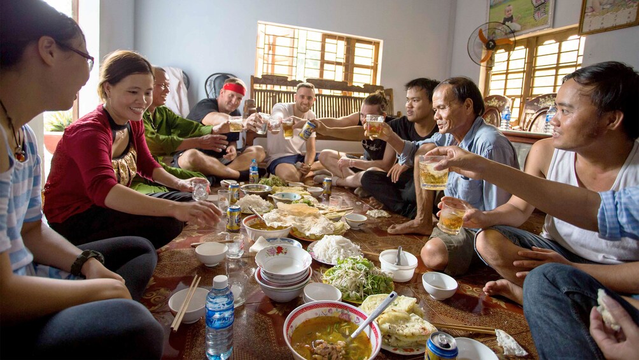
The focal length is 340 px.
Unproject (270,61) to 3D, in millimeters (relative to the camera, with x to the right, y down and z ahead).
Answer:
(-1000, -2399, 6957)

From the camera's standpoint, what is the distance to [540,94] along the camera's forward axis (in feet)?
20.6

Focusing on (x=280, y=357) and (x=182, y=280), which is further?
(x=182, y=280)

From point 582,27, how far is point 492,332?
233 inches

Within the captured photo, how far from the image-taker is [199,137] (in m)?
3.99

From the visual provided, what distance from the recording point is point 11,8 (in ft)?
3.29

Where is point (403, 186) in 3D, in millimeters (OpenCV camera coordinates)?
(895, 68, 3672)

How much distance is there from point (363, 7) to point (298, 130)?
13.0ft

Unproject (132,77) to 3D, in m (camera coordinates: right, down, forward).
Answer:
(-1.15, -0.63, 2.11)

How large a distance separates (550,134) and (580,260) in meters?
2.92

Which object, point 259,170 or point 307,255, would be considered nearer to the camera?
point 307,255

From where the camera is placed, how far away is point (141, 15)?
236 inches

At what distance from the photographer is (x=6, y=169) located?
3.07 feet

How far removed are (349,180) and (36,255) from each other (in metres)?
3.54

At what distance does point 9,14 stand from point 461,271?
95.4 inches

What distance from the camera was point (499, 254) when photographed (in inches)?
74.0

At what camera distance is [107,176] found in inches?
70.8

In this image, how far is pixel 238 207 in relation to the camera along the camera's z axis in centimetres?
243

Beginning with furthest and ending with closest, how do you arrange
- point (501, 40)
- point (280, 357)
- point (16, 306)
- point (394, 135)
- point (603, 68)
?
point (501, 40), point (394, 135), point (603, 68), point (280, 357), point (16, 306)

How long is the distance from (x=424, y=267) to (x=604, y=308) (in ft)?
3.88

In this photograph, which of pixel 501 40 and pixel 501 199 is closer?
pixel 501 199

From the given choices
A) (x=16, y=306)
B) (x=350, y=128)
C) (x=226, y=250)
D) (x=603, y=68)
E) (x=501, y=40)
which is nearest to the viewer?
(x=16, y=306)

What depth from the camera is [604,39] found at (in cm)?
509
